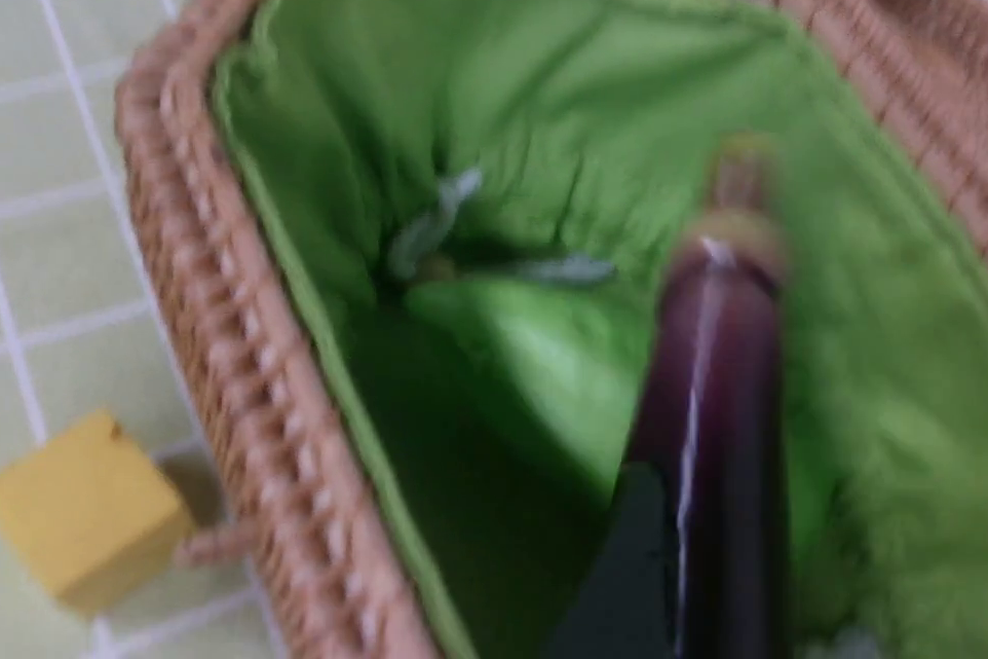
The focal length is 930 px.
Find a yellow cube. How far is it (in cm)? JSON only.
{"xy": [83, 511], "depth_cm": 22.3}
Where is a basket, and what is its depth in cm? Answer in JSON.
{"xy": [238, 411], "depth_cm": 16.3}
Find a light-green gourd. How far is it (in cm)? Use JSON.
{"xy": [536, 362], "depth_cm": 24.6}
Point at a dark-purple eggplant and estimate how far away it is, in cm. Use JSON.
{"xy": [721, 411], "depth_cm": 12.4}
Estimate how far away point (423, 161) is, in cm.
25.3
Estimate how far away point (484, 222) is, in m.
0.274
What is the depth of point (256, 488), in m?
0.160
